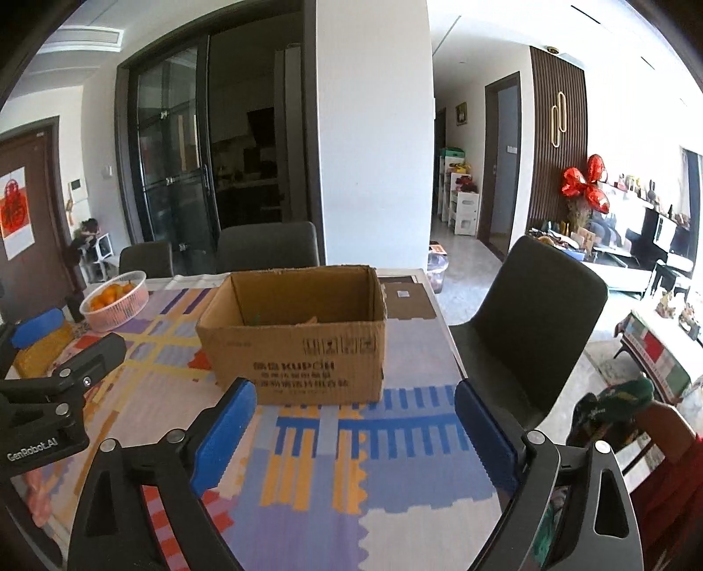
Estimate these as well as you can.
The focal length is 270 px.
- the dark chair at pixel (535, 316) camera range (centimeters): 60.1
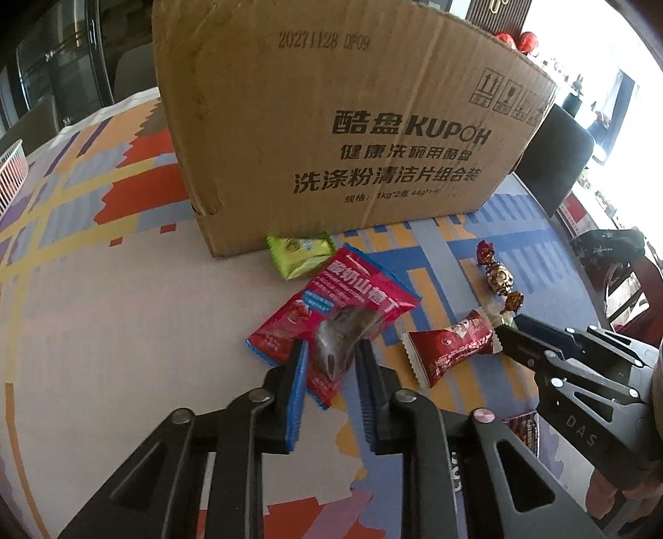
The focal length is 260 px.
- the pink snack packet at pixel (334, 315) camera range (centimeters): 12.4
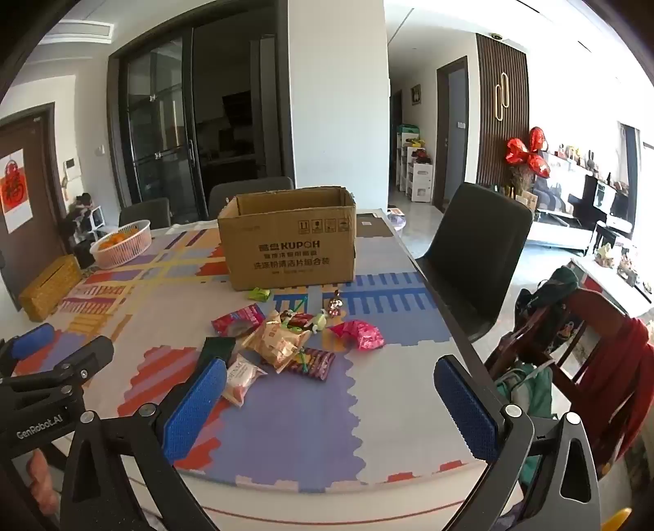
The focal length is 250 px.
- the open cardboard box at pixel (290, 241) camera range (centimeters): 40.9
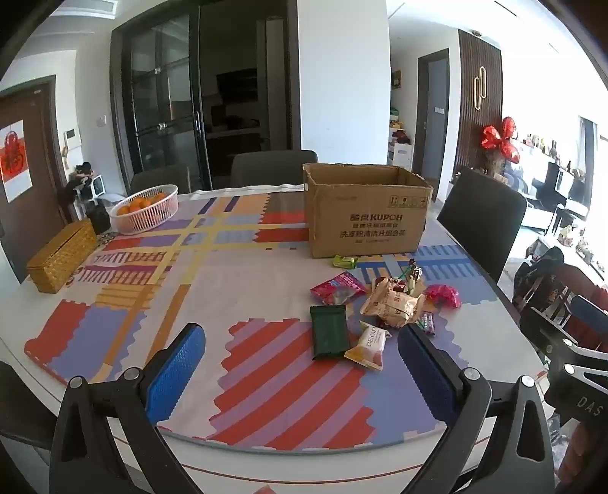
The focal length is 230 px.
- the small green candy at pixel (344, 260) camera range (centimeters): 42.6
